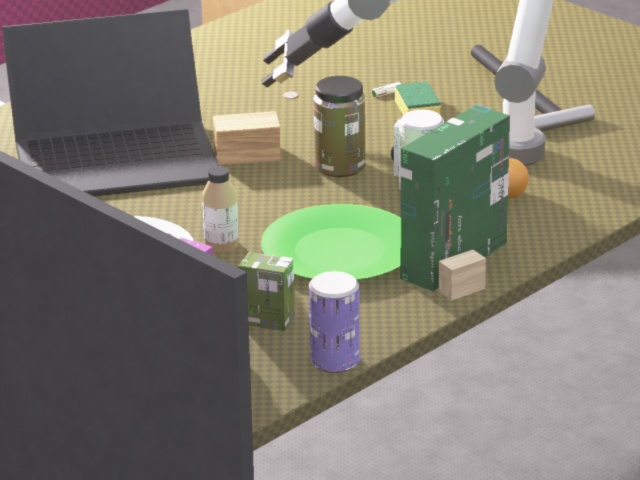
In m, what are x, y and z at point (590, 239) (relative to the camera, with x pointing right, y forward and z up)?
(0.396, 3.361, 0.001)

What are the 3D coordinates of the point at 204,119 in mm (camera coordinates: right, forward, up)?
(-188, 3733, 196)

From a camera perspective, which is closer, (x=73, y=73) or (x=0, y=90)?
(x=73, y=73)

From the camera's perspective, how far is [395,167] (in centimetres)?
353.8

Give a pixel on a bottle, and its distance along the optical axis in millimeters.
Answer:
(220, 211), 3310 millimeters

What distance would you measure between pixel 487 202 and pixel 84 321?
61.4cm

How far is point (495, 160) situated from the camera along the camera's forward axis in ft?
10.690

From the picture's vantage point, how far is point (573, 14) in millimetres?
4085

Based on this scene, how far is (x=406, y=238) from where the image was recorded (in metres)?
3.227

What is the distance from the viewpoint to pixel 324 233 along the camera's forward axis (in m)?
3.381

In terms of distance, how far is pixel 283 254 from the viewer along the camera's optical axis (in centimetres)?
331.3

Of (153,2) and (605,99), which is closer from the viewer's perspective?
(605,99)

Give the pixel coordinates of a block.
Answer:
[462, 274]

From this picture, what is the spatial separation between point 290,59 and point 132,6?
2.514m

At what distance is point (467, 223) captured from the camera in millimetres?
3250

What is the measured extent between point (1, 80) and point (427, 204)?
9.036ft

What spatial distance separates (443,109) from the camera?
3.752 m

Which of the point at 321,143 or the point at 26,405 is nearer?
the point at 26,405

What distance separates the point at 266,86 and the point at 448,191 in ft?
1.884
